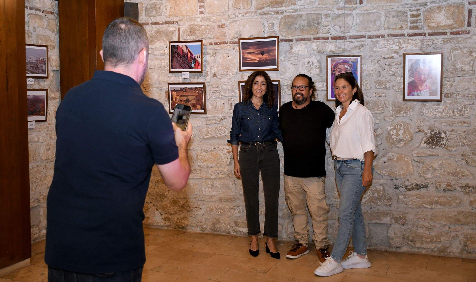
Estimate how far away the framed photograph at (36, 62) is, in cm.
452.0
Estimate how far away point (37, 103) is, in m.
4.52
